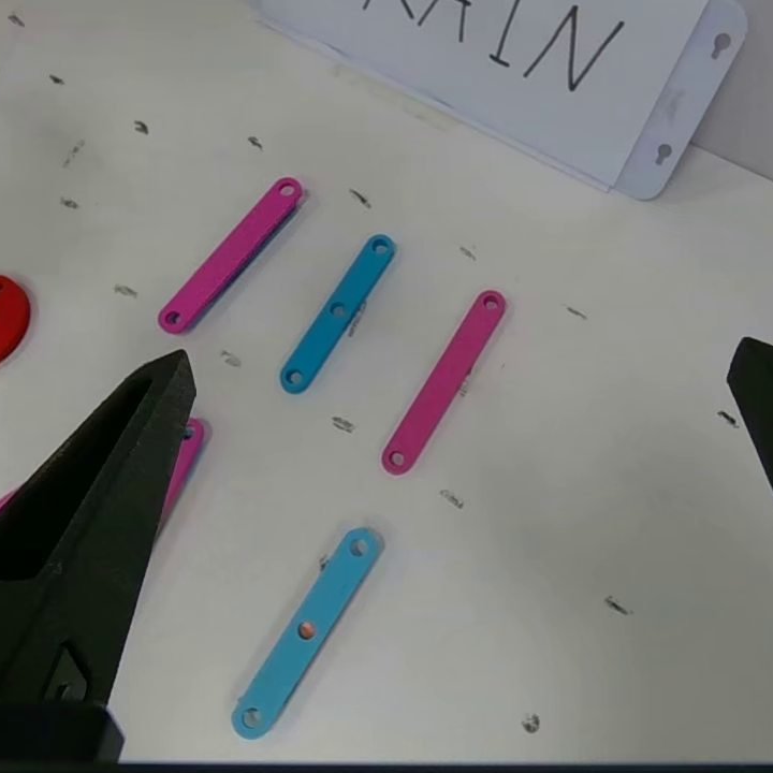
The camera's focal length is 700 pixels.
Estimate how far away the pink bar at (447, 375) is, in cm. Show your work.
Real span ≈ 12.9 cm
Endpoints: (390, 471), (498, 292)
Span in pixels = sqrt((498 - 390)^2 + (471 - 292)^2) = 209 px
Distance from the camera = focal length * real span / span in pixels = 700 * 12.9 / 209 = 43.2 cm
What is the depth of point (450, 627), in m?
0.371
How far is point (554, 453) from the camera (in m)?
0.401
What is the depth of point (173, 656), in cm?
37.3
